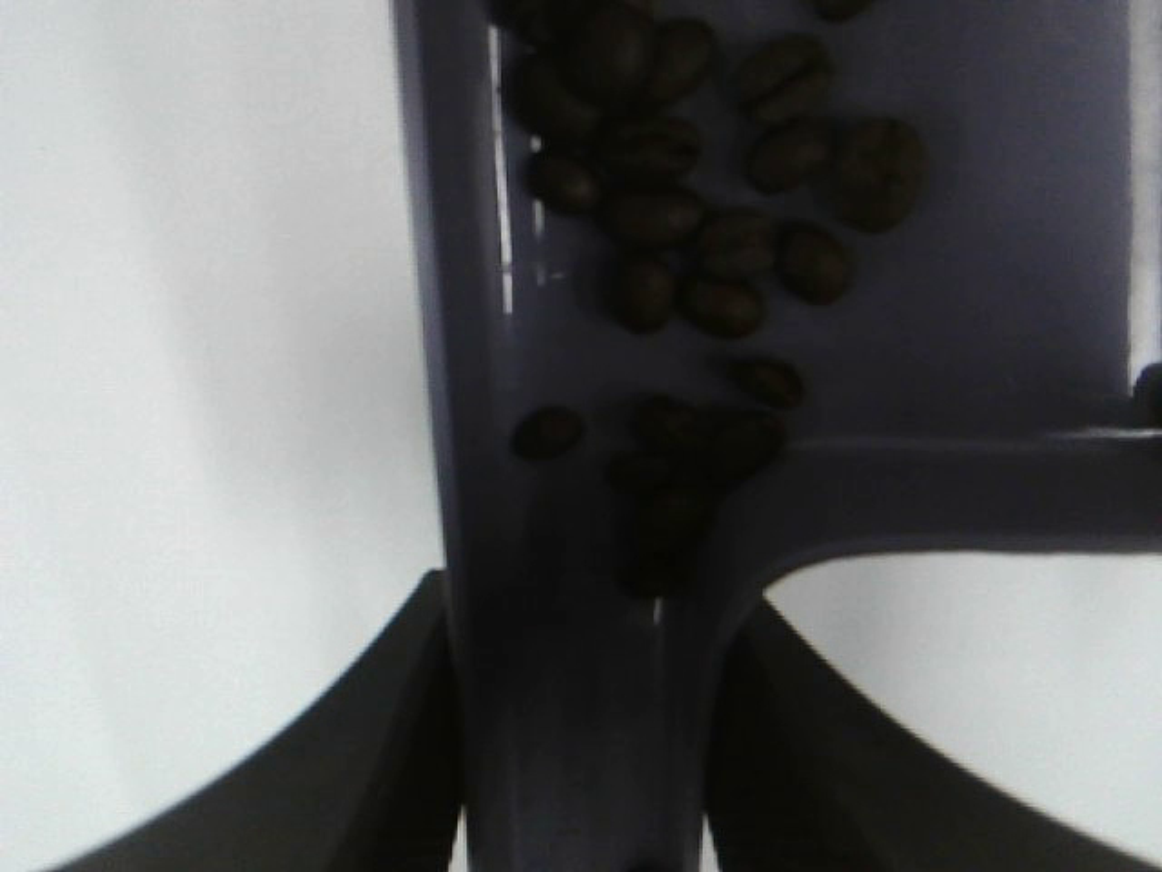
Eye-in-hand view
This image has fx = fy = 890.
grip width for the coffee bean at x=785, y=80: 1.2 cm.
